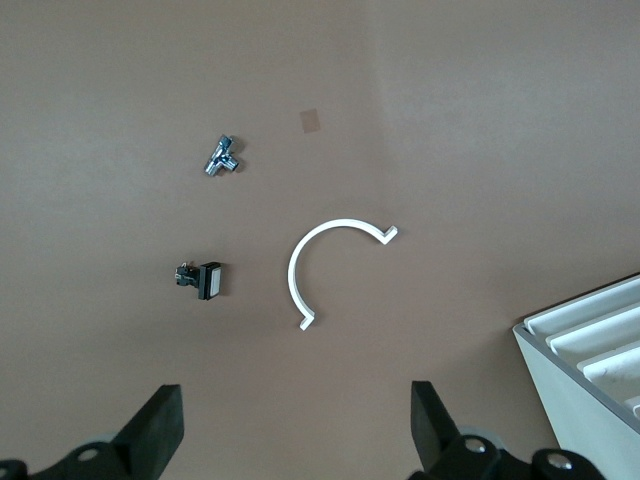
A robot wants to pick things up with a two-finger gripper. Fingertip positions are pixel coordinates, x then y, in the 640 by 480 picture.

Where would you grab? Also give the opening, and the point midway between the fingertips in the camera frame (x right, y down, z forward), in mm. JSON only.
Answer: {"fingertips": [[373, 245], [378, 220]], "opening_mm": 36, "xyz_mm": [76, -16, 556]}

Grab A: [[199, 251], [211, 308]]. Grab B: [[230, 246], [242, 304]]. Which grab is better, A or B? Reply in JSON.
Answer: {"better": "A", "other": "misses"}

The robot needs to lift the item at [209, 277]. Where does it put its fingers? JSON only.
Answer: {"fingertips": [[202, 256], [202, 301]]}

